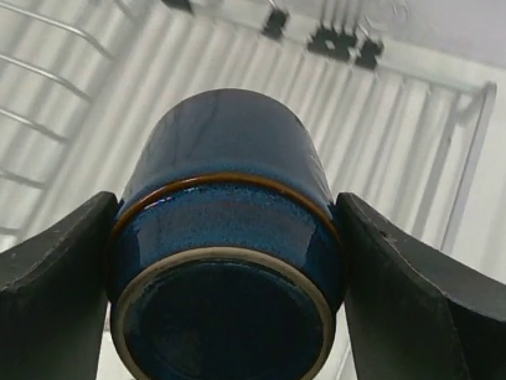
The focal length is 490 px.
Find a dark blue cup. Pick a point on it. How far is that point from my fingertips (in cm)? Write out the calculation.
Where the fingertips would meet: at (228, 200), depth ~ 14.9 cm
Dark blue cup: at (222, 255), depth ~ 10.2 cm
Ahead = object depth - fingertip depth = 10.2 - 14.9 = -4.7 cm
Right of the fingertips ~ 0.0 cm
Down from the fingertips ~ 0.5 cm
Straight-line distance = sqrt(ahead**2 + right**2 + down**2) = sqrt((-4.7)**2 + 0.0**2 + 0.5**2) = 4.7 cm
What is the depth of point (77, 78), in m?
0.530
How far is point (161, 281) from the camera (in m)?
0.105
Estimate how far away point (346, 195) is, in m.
0.138
